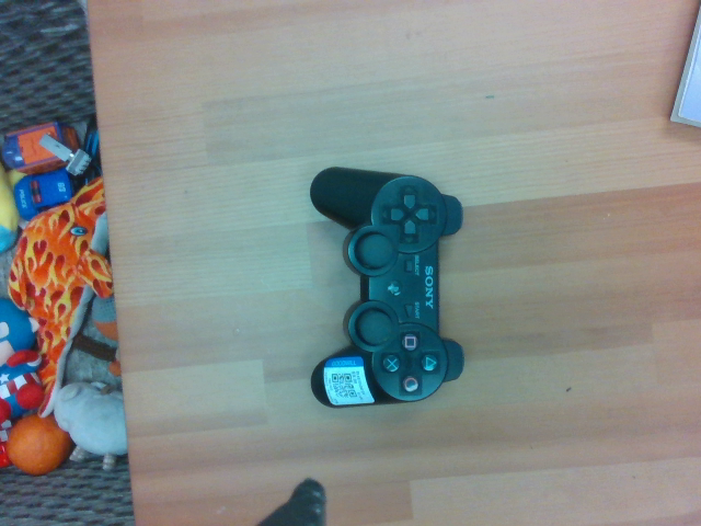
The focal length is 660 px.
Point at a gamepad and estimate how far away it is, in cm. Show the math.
Position in the image: (398, 361)
Edges: (386, 173), (387, 402)
Size in the image = √((387 − 386)² + (402 − 173)²) = 229 px
Actual size ≈ 12.2 cm
Depth = focal length × actual size / size in the image = 660 × 12.2 / 229 = 35.2 cm
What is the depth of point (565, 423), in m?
0.41
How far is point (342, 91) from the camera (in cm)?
40.9
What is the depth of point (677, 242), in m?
0.41
